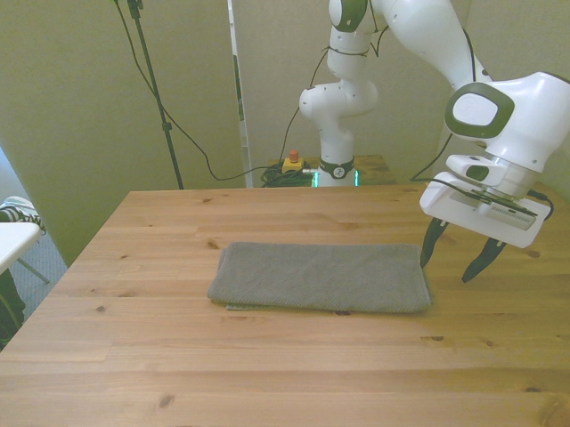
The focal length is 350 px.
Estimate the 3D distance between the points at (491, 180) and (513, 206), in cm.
7.5
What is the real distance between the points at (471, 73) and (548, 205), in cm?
28.3
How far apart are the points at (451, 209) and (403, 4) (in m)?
0.391
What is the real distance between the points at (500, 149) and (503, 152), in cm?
0.8
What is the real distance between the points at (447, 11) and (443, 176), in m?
0.309
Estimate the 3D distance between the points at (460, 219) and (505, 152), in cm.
12.2
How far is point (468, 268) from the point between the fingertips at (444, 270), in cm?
4.5
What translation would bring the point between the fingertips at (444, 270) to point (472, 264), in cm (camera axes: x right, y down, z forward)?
4.7, -1.2, -0.6
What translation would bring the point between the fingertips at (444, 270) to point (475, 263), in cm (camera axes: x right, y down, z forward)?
4.9, -1.5, -1.2
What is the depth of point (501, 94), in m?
0.533
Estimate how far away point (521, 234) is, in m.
0.585
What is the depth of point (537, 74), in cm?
51.3
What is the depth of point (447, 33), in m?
0.645
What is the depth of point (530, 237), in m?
0.586
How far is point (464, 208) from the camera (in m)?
0.577
